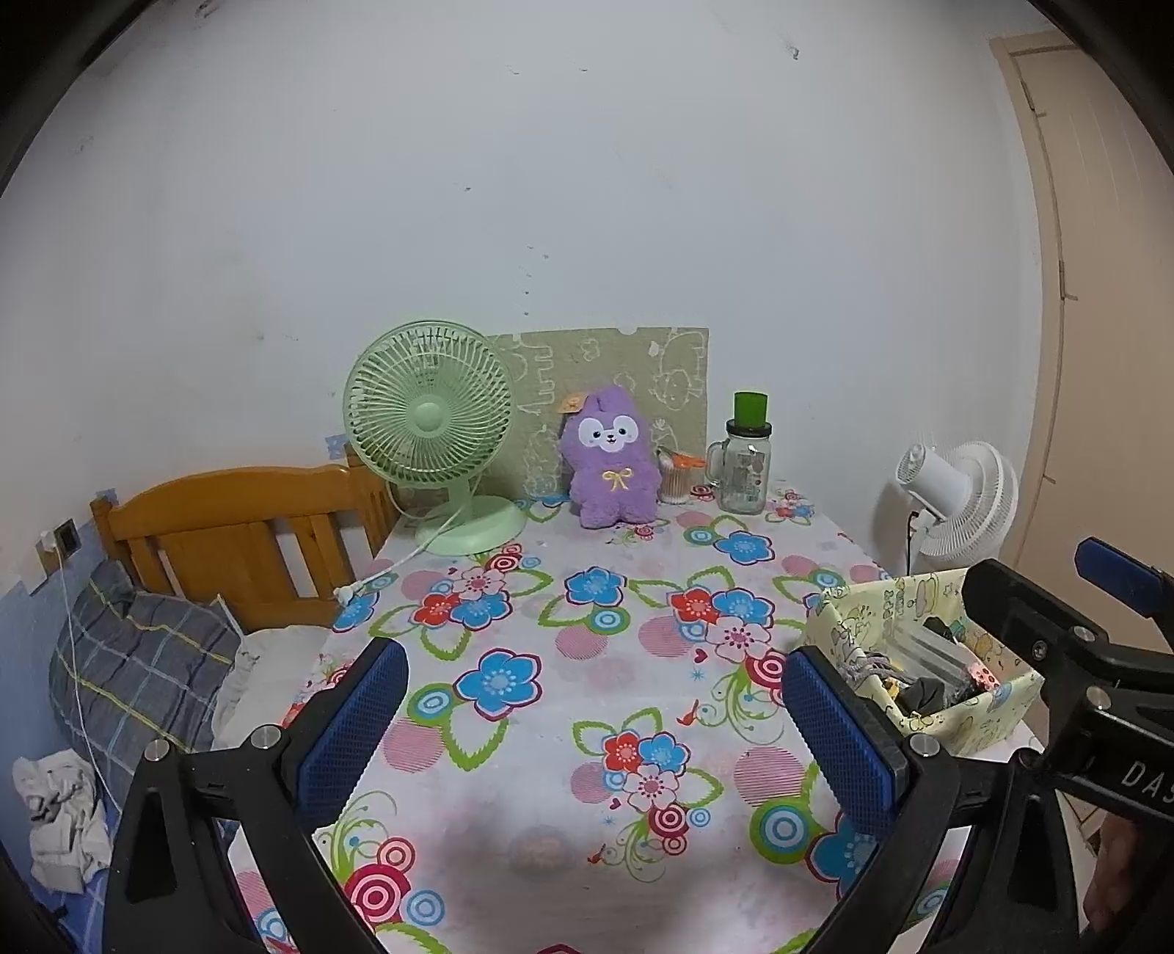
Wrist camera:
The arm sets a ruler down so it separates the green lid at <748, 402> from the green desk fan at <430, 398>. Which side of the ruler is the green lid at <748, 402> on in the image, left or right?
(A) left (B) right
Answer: (B) right
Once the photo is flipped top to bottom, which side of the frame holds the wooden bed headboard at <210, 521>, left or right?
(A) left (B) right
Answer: (A) left
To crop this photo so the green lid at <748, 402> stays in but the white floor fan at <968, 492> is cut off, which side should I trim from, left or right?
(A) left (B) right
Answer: (B) right
